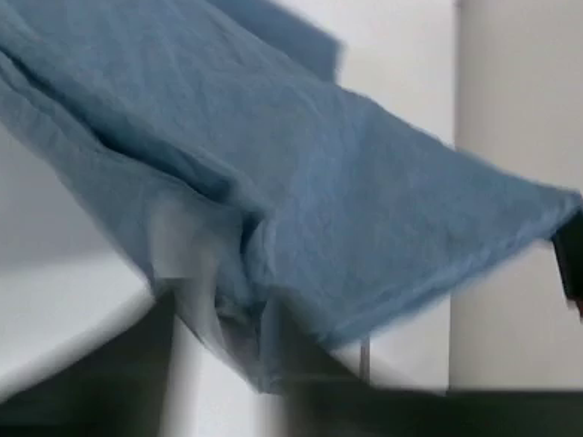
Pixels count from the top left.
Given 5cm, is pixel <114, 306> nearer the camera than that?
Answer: no
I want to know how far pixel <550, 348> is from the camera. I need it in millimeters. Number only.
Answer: 884
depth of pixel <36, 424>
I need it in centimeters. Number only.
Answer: 7
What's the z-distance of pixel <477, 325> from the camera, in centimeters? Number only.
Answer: 95
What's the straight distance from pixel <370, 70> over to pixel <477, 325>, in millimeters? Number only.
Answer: 472
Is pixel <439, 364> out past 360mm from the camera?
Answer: yes
